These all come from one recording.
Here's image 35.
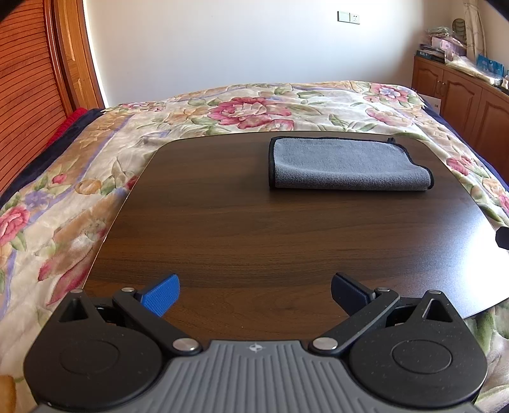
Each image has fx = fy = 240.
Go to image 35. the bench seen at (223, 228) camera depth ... 0.310 m.
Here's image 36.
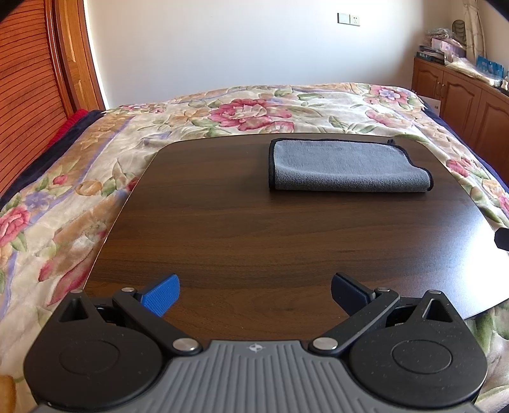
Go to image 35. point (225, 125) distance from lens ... 0.612 m.
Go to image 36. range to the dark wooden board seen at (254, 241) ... 0.295 m.
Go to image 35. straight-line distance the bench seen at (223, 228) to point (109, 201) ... 0.257 m.
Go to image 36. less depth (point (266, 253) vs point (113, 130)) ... Point (266, 253).
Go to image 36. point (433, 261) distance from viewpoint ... 0.245 m.
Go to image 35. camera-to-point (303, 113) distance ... 0.660 m.
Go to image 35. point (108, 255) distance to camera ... 0.286 m.
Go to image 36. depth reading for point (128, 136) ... 0.613 m.
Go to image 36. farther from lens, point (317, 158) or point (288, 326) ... Point (317, 158).
